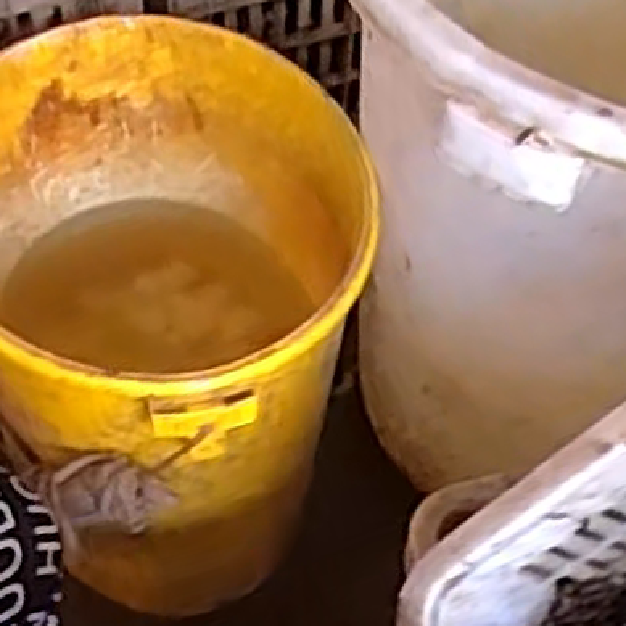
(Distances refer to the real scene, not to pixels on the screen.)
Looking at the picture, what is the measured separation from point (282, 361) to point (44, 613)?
200mm

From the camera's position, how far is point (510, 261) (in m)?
0.722

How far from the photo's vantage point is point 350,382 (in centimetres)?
106.5

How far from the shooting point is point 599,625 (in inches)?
23.72

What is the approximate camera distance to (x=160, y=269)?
0.992 metres

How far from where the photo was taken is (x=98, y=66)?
89.5 cm

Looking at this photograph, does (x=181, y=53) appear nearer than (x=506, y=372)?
No

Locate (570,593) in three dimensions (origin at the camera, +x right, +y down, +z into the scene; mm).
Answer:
(134, 146, 599)

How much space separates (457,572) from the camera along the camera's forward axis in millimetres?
544

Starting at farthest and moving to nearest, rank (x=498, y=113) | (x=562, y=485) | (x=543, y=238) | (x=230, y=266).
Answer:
(x=230, y=266)
(x=543, y=238)
(x=498, y=113)
(x=562, y=485)

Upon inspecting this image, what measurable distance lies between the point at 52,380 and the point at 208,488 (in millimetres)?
146

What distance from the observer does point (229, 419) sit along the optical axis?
0.673 metres

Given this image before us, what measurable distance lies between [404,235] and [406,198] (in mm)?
31

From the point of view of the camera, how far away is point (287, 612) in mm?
901

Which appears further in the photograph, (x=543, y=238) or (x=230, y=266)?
(x=230, y=266)

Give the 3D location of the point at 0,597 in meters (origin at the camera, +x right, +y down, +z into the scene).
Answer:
(-0.143, 0.131, 0.525)

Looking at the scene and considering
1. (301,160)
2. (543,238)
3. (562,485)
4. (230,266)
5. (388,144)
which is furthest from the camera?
(230,266)

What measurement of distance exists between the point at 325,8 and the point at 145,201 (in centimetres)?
30.4

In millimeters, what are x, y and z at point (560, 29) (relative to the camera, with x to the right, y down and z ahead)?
(212, -243, 993)

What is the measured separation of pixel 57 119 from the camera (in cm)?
91.2

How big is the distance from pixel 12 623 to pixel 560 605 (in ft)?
0.915

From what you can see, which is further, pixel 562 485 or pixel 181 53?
pixel 181 53

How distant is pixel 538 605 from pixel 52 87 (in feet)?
1.771
